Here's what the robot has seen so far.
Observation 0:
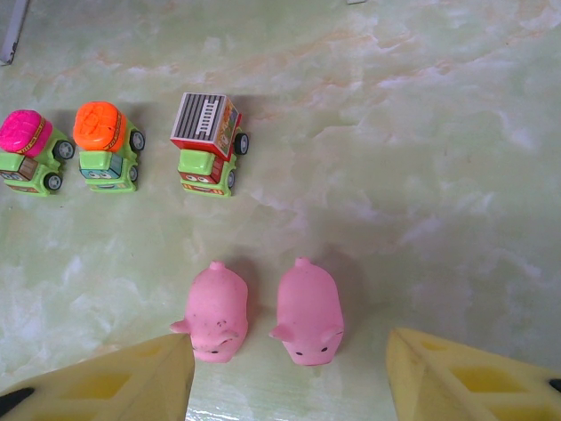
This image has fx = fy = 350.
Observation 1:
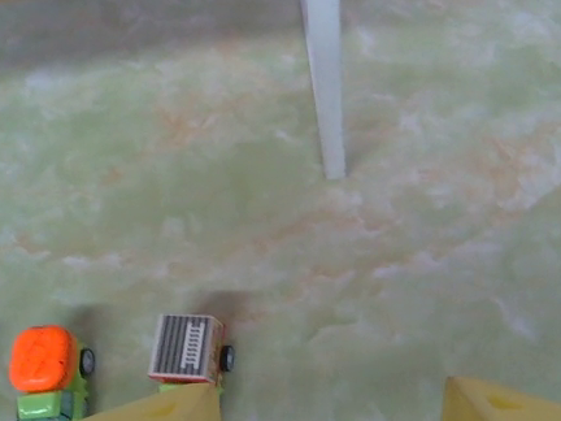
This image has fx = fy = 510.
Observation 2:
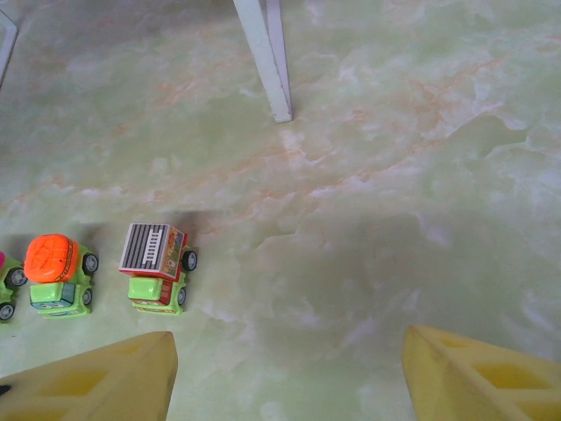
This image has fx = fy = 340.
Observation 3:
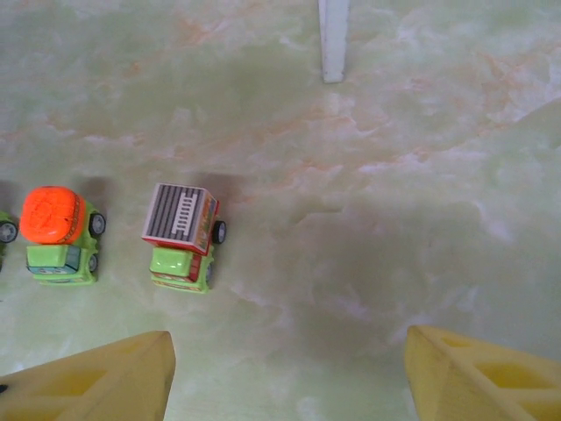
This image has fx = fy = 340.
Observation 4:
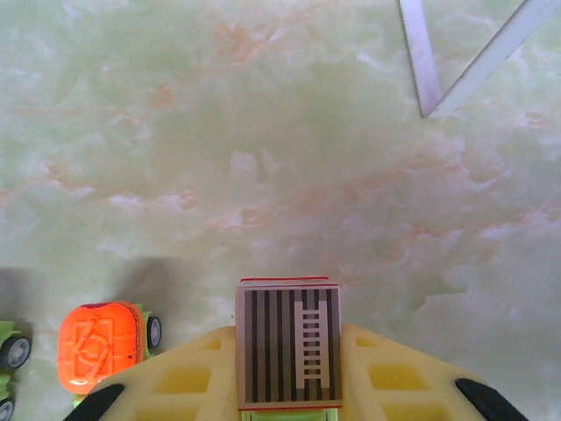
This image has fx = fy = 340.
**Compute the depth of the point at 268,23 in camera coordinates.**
Somewhere near 18.5cm.

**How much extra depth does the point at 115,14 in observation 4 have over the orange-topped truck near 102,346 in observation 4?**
Just about 7.0cm.

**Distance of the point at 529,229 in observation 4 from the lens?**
Roughly 16.2cm from the viewpoint.

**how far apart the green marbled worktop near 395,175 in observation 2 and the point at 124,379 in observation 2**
Estimated: 19.3cm.

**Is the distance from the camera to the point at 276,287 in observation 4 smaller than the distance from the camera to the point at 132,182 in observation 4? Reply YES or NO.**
YES

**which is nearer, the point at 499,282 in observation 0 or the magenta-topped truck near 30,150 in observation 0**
The nearer one is the point at 499,282 in observation 0.

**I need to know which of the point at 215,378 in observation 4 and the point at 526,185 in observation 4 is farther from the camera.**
The point at 526,185 in observation 4 lies farther out.

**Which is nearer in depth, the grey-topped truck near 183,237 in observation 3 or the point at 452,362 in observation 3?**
Closer: the point at 452,362 in observation 3

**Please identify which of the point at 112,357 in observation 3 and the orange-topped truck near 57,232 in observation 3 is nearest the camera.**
Going with the point at 112,357 in observation 3.

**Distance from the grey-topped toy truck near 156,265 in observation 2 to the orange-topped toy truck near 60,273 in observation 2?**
~6.7cm

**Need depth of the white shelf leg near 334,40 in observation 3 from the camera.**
Estimated at 18.3cm.

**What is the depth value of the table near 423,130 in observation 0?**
Roughly 19.0cm.

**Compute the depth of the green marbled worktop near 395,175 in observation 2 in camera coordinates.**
I'd estimate 22.0cm.

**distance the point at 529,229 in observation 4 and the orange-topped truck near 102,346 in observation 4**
18.9cm

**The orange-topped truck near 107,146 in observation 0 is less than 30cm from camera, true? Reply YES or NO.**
YES

